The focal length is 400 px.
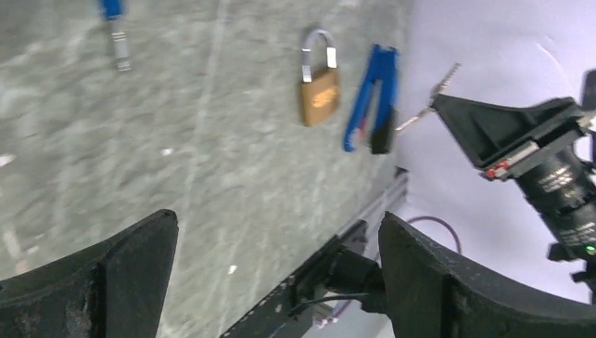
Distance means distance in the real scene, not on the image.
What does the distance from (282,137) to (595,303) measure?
0.34 metres

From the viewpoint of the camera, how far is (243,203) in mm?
405

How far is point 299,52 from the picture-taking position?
16.64 inches

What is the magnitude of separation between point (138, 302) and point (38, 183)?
6.79 inches

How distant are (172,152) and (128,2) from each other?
112 millimetres

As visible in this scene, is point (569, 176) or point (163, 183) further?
point (569, 176)

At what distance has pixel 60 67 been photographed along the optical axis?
0.766 ft

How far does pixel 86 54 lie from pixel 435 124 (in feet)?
2.05

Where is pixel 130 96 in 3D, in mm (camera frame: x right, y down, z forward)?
(-116, -50, 275)

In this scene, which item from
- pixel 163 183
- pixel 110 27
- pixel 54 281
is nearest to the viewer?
pixel 54 281

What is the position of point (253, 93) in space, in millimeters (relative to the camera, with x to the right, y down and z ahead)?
(-42, -71, 378)

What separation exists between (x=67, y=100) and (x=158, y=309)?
0.17m

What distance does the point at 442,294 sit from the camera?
0.279 feet

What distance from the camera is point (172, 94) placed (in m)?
0.30

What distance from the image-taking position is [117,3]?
24.2 centimetres

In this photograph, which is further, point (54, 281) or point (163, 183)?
point (163, 183)

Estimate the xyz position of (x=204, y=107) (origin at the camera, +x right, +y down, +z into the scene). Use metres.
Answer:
(-0.078, -0.051, 0.333)

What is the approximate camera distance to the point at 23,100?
222 mm

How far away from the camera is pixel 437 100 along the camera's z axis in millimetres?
406

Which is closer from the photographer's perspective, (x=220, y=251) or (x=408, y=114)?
(x=220, y=251)

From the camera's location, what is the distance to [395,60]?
0.54 meters

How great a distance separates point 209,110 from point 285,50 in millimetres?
113

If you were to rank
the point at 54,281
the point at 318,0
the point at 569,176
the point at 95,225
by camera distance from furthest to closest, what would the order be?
the point at 318,0
the point at 569,176
the point at 95,225
the point at 54,281
